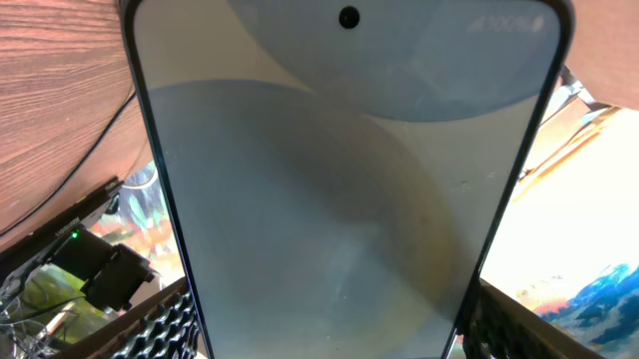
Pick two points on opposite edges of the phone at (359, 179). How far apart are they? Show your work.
Actual size ≈ 7.4 cm
Endpoints: (162, 179), (508, 179)
Size in pixels = 508 - 162 = 346 px
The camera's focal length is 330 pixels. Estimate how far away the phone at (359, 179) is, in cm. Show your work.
Depth = focal length × actual size / size in pixels = 330 × 7.4 / 346 = 7.1 cm
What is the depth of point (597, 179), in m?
1.017
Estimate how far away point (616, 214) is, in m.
1.065
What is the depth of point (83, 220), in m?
0.504
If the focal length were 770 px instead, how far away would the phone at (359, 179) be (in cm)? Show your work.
Depth = focal length × actual size / size in pixels = 770 × 7.4 / 346 = 16.5 cm
